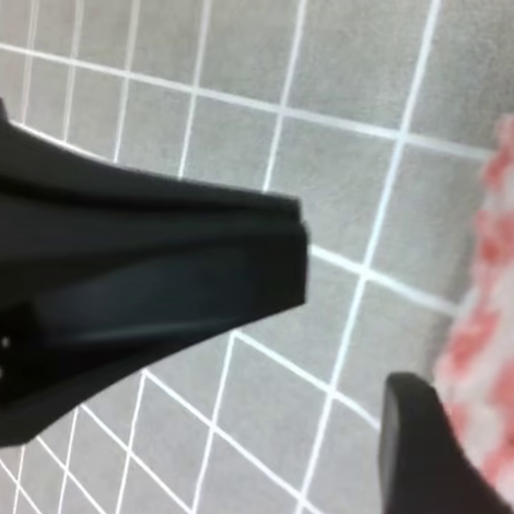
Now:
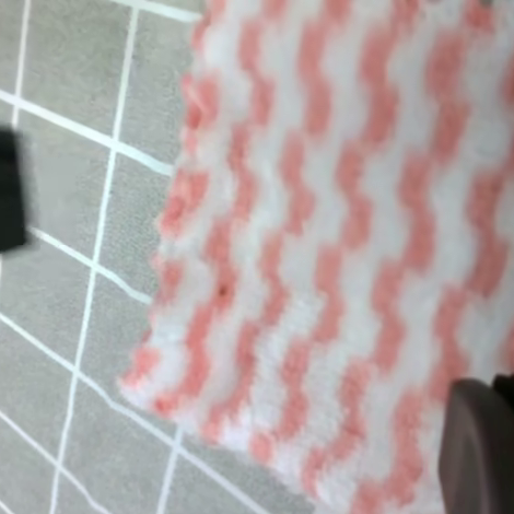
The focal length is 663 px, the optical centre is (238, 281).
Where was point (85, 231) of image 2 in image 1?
[326, 355]
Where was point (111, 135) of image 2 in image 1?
[368, 261]
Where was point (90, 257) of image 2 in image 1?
[327, 381]
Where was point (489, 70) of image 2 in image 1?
out of view
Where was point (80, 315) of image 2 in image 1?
[308, 442]
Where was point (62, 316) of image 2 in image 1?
[287, 440]
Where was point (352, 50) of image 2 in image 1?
out of view
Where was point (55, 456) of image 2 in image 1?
out of view
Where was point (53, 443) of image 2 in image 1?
out of view
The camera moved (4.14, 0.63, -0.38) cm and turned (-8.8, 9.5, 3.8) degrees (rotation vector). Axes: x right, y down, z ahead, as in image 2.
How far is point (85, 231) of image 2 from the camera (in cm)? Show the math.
Same point in image 1: (326, 355)
Lens distortion: small
With the camera's turn undone = (326, 355) rotated by (8.8, -9.5, -3.8) degrees = (217, 250)
Shift in x = 217 - 85 = 132 px
Pixels from centre = 217 - 238 = -21 px
Depth = (focal length × move right - pixels from centre × move ahead) / shift = (663 × 4.14 - (-21) × (-0.38)) / 132 = (2744.82 - 7.98) / 132 = 2736.84 / 132 = 20.7 cm
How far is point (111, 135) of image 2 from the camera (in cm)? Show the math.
Same point in image 1: (368, 261)
Lens distortion: small
With the camera's turn undone = (368, 261) rotated by (8.8, -9.5, -3.8) degrees = (253, 154)
Shift in x = 253 - 111 = 142 px
Pixels from centre = 253 - 238 = 15 px
Depth = (focal length × move right - pixels from centre × move ahead) / shift = (663 × 4.14 - 15 × (-0.38)) / 142 = (2744.82 - (-5.7)) / 142 = 2750.52 / 142 = 19.4 cm
